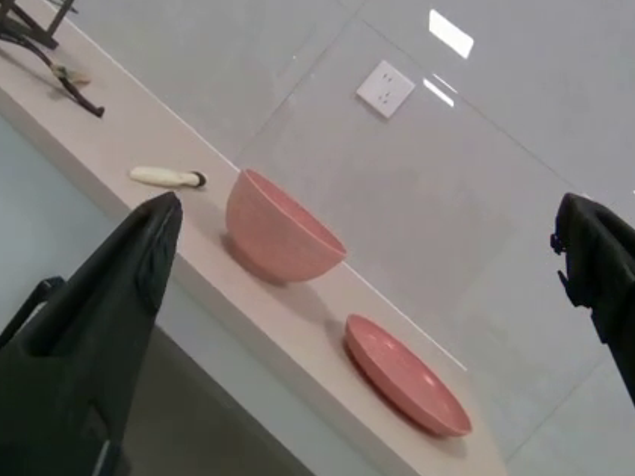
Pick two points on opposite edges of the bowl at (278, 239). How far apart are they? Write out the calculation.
Real size ≈ 11.8 cm
Edge pixels: (229, 200), (321, 274)
Size in pixels = √((321 − 229)² + (274 − 200)²) = 118 px
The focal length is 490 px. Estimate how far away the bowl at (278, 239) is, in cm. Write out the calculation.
Distance = focal length × real size ÷ size in pixels = 490 × 11.8 ÷ 118 = 49.0 cm
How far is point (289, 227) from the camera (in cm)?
45.0
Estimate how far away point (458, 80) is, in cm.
88.0
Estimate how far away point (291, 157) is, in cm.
94.9
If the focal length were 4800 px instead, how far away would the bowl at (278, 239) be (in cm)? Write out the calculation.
Distance = focal length × real size ÷ size in pixels = 4800 × 11.8 ÷ 118 = 480.0 cm
